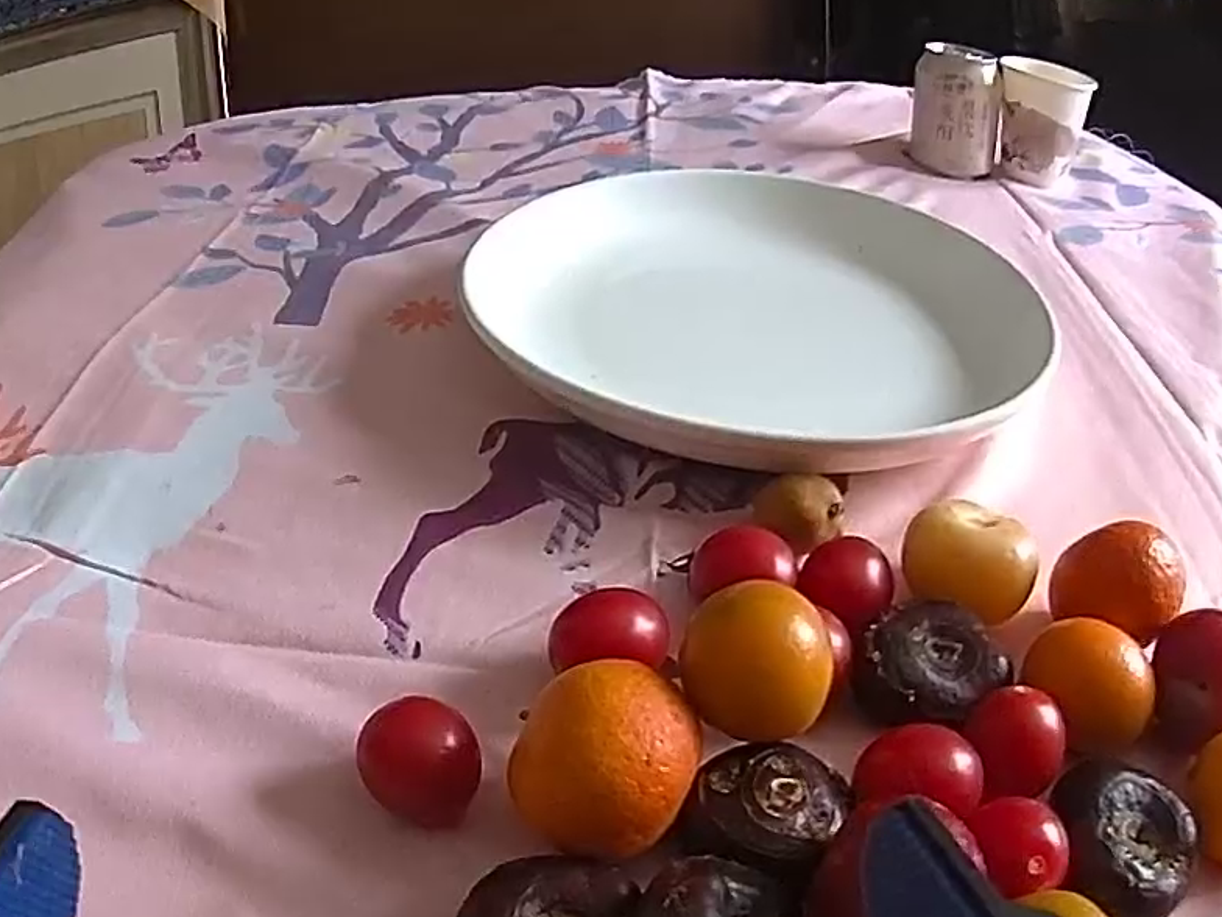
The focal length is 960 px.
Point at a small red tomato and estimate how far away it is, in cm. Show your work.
Pixel: (416, 754)
Edge pixels: (362, 730), (478, 788)
Apparent span = √((478 − 362)² + (788 − 730)²) = 130 px
True span ≈ 3.1 cm
Depth = focal length × true span / apparent span = 960 × 3.1 / 130 = 22.9 cm
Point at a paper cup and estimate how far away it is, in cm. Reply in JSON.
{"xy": [1048, 99], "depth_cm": 52.4}
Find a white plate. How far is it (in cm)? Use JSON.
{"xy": [719, 317], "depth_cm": 41.4}
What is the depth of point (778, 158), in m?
0.607
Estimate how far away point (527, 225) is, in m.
0.443
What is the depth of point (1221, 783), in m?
0.182
